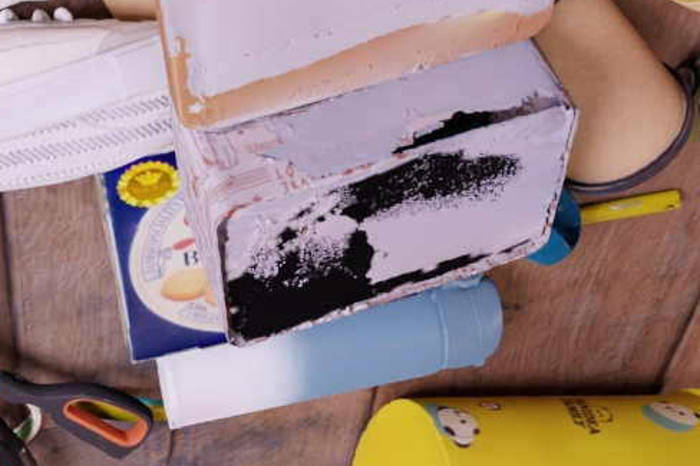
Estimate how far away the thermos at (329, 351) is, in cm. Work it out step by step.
Opposite edges: (160, 388), (503, 316)
Physical size across the view ≈ 22.3 cm
Apparent size = √((503 - 160)² + (388 - 316)²) = 350 px
Focal length ≈ 1320 px
Depth = focal length · physical size / apparent size = 1320 · 22.3 / 350 = 84.1 cm
